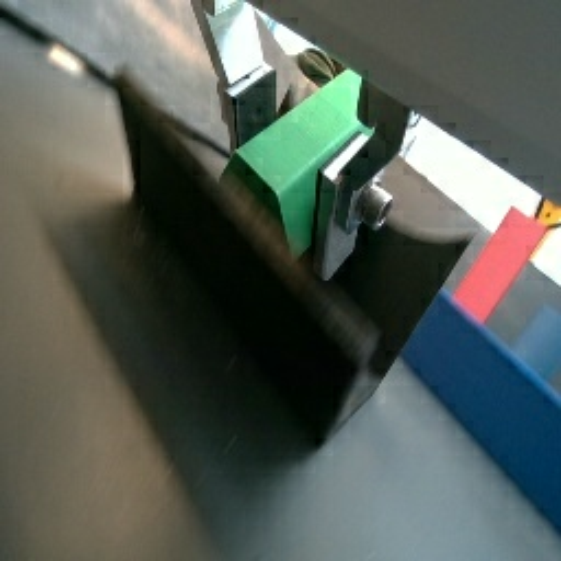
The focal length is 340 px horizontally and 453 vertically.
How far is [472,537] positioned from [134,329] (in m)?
0.143

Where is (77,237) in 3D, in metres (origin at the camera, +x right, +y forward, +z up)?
(-0.063, 0.109, 0.010)

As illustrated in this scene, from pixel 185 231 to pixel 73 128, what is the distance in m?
0.091

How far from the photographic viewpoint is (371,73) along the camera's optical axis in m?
0.071

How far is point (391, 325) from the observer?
17.0 cm

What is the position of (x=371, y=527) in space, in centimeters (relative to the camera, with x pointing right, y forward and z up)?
(2.9, 10.1, -5.5)

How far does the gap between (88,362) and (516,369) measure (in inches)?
10.10

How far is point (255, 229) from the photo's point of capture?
0.094 m

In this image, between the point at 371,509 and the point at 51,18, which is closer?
the point at 371,509

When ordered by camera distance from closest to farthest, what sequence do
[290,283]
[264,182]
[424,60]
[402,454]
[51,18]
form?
[424,60] → [290,283] → [264,182] → [402,454] → [51,18]

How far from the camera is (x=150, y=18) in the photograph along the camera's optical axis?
0.320 metres

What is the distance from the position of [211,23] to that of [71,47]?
194 mm

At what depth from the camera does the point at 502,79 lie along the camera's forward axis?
2.16 inches

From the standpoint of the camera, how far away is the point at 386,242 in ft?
0.565

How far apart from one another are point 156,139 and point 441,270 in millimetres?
131

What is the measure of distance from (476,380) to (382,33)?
0.758ft

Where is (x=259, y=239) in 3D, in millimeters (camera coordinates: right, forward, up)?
(-4, 93, 8)

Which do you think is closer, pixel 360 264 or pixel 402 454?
pixel 402 454

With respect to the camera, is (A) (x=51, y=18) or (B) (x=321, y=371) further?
(A) (x=51, y=18)

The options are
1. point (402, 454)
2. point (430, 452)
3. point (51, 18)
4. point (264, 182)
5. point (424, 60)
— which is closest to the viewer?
point (424, 60)

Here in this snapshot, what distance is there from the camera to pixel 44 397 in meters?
0.066

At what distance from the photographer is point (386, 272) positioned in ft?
0.564

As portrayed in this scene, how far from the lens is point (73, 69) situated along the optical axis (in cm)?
24.9
